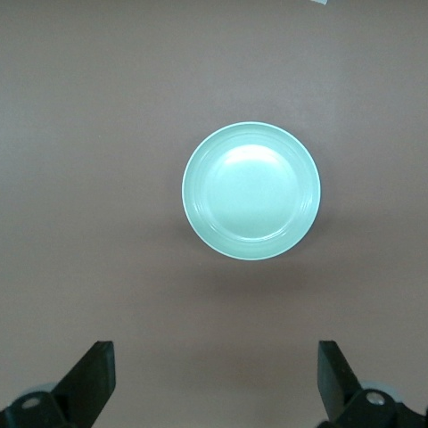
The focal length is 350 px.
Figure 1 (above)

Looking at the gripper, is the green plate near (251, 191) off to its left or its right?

Right.

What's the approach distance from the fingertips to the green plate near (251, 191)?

About 0.356 m.

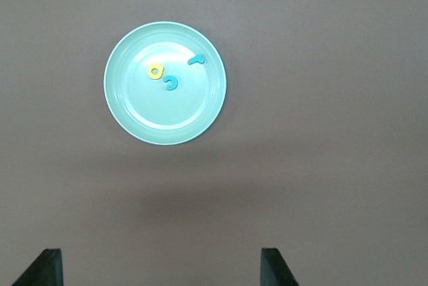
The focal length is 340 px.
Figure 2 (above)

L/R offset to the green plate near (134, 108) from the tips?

0.073 m left.

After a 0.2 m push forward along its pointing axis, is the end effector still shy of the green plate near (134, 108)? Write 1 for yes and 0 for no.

1

